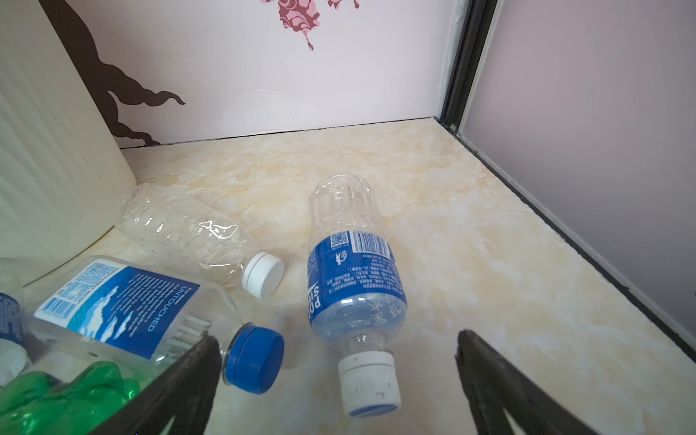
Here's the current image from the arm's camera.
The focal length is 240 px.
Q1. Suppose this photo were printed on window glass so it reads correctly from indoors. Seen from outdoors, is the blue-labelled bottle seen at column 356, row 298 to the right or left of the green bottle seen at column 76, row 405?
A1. left

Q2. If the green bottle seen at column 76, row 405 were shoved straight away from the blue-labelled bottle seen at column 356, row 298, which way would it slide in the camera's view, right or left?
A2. left

